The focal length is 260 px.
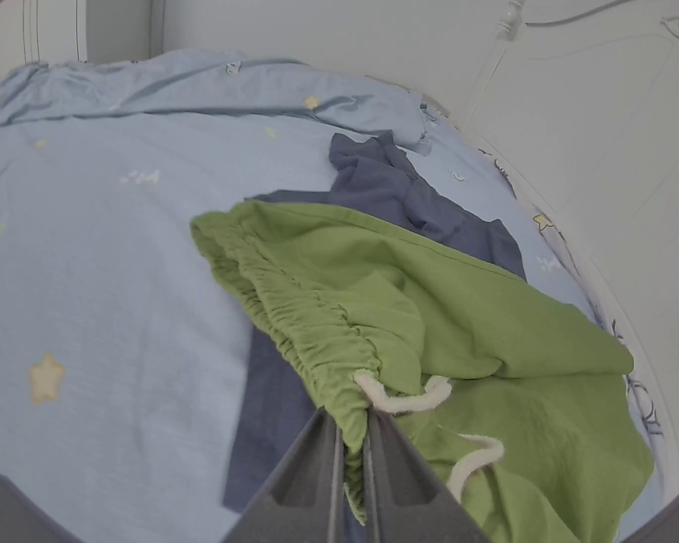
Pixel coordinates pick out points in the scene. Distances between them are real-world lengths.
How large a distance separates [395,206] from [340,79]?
1.319 ft

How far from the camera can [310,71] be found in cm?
49.0

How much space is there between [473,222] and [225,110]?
1.541 ft

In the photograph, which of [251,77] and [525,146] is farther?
[525,146]

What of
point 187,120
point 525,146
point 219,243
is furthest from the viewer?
point 525,146

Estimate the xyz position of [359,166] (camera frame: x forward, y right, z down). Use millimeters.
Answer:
(308, 24, -132)

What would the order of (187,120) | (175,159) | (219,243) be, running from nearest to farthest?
1. (219,243)
2. (175,159)
3. (187,120)

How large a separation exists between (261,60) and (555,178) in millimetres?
720

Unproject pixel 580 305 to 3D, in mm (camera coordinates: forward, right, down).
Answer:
(318, 393, 53)

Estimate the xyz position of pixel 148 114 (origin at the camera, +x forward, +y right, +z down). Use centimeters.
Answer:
(35.9, -34.8, -28.6)

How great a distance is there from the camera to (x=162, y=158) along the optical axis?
28.3 centimetres

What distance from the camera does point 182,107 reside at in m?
0.378

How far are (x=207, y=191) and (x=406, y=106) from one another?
1.657ft

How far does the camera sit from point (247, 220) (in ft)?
0.548

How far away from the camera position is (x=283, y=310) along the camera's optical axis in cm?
11.4

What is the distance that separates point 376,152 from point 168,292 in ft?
1.178

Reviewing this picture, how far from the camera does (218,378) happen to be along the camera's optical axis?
15.1cm

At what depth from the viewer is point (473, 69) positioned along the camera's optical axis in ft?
2.513

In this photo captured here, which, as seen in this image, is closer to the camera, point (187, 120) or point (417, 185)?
point (417, 185)

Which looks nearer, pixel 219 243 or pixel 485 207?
pixel 219 243

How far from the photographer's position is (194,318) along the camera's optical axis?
172mm

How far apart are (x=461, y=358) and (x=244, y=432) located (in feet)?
0.495

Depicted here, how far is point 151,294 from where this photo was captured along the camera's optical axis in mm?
172
